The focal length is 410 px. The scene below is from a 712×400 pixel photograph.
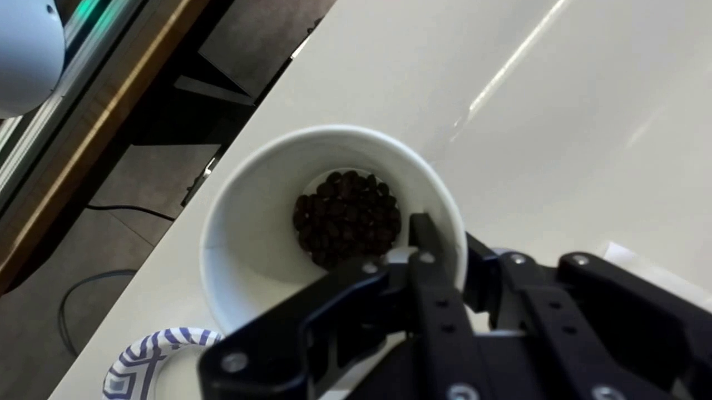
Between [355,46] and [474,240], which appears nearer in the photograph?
[474,240]

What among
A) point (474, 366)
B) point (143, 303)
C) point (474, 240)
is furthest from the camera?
point (143, 303)

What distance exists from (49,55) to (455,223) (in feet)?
1.305

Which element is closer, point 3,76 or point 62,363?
point 3,76

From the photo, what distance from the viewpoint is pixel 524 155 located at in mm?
304

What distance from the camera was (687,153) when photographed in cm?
29.7

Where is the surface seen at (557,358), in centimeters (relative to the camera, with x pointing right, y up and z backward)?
(3.8, -3.0, -7.8)

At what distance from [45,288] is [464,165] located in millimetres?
1420

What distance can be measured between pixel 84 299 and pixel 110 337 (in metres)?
1.102

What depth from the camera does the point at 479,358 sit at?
0.258ft

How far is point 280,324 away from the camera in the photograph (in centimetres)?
9.7

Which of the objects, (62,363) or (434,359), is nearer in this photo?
(434,359)

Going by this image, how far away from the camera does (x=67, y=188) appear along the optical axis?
0.440 metres

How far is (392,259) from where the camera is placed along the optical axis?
0.137 m

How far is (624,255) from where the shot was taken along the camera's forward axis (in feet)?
1.013

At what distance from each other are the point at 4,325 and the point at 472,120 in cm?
160.7

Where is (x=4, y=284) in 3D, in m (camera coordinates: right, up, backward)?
(-0.423, -0.100, -0.488)

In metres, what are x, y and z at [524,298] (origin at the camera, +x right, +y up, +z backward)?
(0.041, -0.024, -0.101)

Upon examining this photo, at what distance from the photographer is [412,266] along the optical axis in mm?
124

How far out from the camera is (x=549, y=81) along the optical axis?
0.968 ft

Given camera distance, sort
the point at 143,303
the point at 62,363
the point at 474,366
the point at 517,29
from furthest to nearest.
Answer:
the point at 62,363
the point at 143,303
the point at 517,29
the point at 474,366

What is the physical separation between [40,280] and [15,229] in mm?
1013

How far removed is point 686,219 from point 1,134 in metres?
0.592
